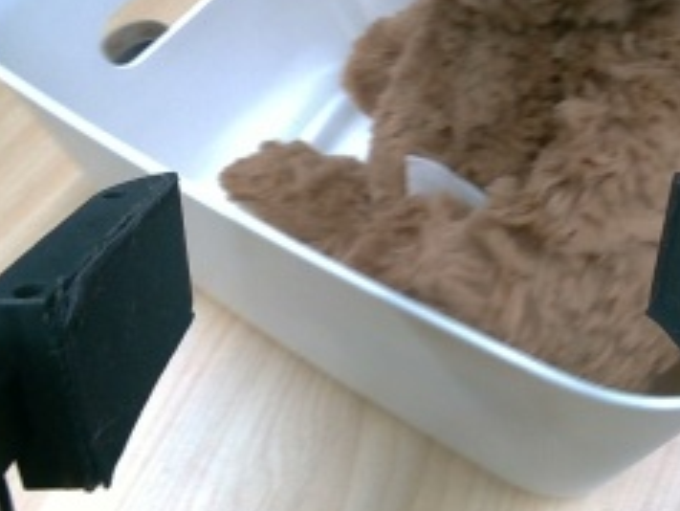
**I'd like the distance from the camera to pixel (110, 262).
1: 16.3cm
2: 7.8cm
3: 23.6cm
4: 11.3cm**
2: 7.8cm

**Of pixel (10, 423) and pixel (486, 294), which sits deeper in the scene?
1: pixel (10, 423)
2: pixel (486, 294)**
2: pixel (486, 294)

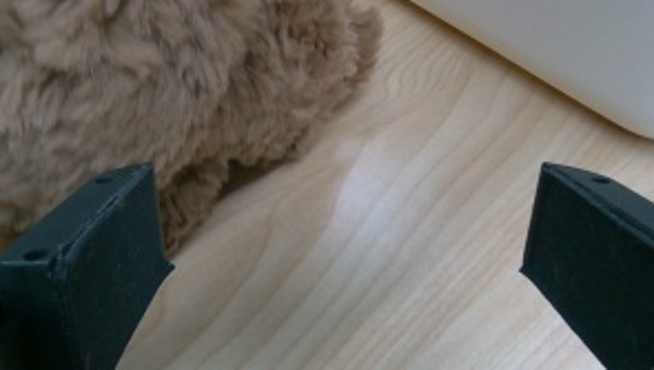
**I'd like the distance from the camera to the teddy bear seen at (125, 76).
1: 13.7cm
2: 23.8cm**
1: 13.7cm

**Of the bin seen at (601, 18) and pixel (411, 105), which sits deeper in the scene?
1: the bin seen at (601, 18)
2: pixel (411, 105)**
2: pixel (411, 105)

